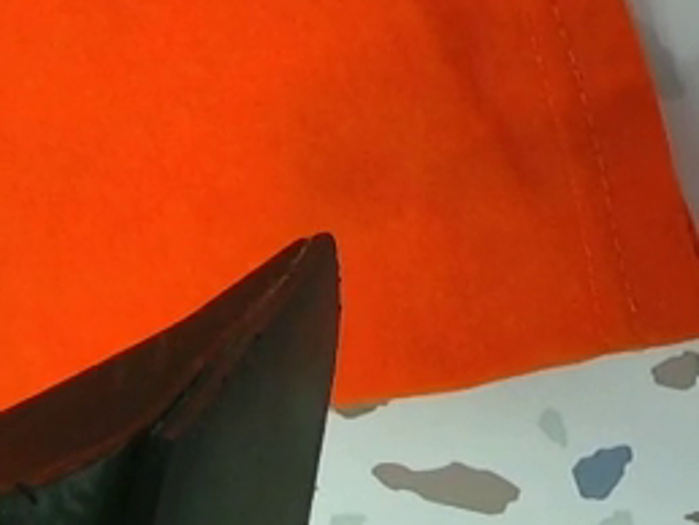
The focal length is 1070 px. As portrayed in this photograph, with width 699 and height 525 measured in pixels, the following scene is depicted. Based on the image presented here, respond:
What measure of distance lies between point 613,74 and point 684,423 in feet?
0.233

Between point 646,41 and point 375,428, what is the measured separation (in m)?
0.102

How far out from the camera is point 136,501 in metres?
0.079

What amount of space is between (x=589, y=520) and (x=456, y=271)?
61 mm

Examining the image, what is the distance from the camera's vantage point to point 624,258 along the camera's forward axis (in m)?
0.188

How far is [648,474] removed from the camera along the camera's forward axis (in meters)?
0.209

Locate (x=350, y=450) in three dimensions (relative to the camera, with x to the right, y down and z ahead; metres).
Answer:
(0.001, 0.039, 0.235)

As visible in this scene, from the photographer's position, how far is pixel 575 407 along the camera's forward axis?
208mm

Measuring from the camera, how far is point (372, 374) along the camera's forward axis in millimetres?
222

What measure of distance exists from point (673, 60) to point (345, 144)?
0.205 feet

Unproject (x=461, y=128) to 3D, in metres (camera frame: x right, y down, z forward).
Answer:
(0.020, -0.024, 0.188)

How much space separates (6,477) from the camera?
2.87 inches

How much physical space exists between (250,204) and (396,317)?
0.118ft

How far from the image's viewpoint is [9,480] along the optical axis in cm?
7.1

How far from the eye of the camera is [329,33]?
0.620 feet

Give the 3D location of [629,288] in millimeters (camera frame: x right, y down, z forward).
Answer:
(51, 5, 190)

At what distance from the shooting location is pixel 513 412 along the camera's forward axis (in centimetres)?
21.4
